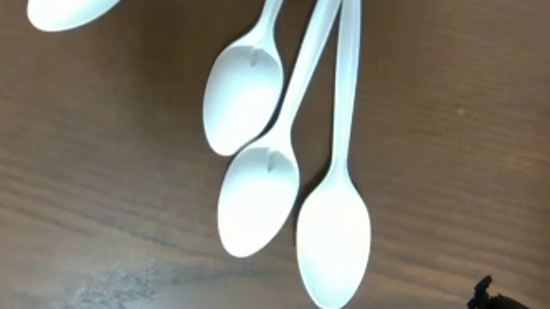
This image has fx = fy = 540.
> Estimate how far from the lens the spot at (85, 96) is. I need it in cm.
26.5
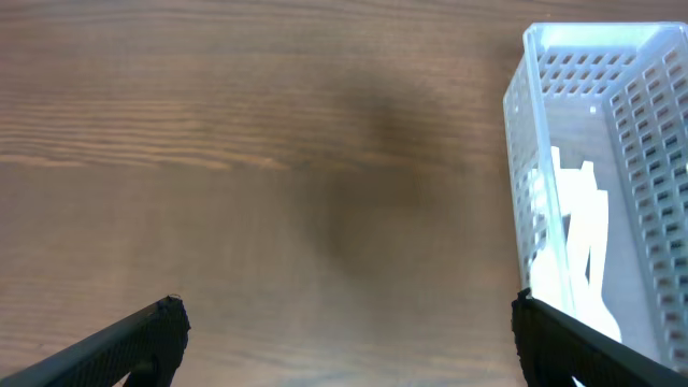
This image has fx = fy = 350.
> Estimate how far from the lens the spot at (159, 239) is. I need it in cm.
33.4
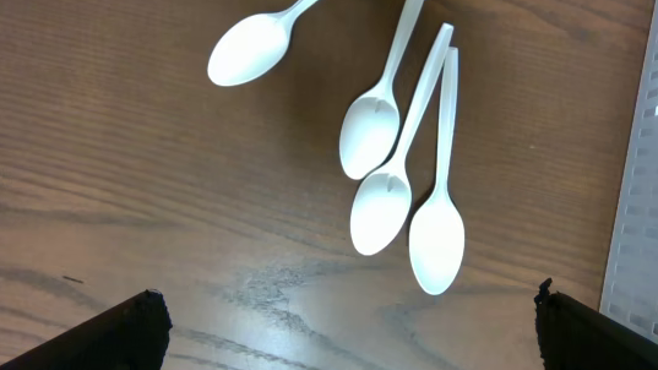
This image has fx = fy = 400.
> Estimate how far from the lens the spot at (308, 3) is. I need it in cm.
27.2
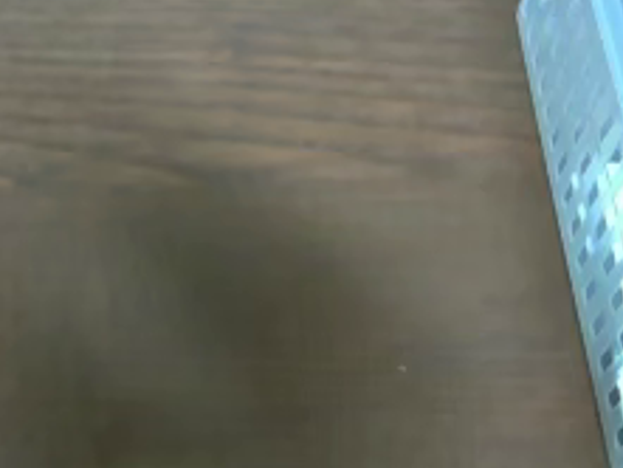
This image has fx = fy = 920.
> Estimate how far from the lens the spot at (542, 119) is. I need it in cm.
40.0
